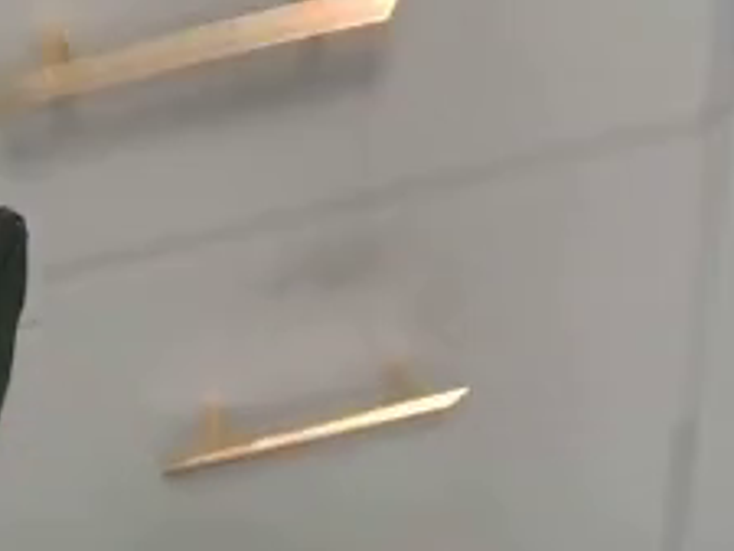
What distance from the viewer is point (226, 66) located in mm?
355

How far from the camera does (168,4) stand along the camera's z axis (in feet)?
1.091

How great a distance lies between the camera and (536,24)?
368mm

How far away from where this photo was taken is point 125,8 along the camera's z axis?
33.0 cm

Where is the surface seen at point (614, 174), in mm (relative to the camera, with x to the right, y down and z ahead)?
(99, -40, 427)

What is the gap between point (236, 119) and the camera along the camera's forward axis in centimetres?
37.0

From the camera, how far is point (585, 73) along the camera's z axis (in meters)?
0.388

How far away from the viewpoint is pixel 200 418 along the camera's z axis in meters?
0.482

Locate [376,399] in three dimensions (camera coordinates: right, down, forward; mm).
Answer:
(4, 58, 498)

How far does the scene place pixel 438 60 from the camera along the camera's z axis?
0.369m

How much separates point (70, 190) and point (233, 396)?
0.138m

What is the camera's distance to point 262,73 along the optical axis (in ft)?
1.179

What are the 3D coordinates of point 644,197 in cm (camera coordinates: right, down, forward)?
(11.4, -3.2, 43.9)
